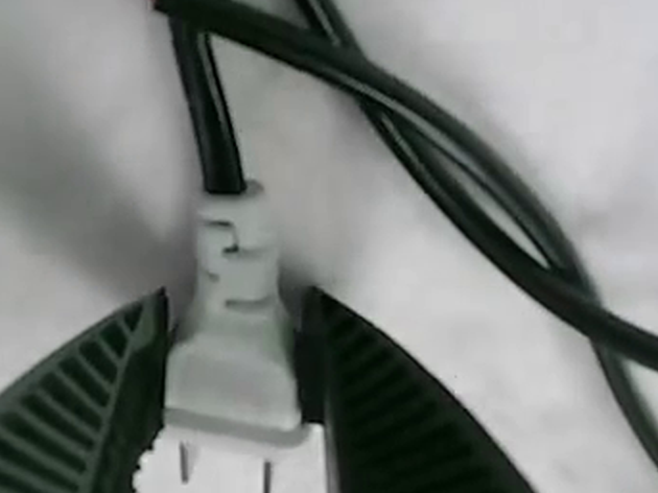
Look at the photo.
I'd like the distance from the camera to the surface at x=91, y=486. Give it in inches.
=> 3.7 inches
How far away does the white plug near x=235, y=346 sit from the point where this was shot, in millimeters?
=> 122 millimeters
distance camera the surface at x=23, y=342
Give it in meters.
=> 0.137 meters
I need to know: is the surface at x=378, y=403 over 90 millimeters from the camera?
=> yep
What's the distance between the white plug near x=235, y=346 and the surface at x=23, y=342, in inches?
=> 1.5 inches
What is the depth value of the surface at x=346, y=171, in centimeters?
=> 12.5 centimeters
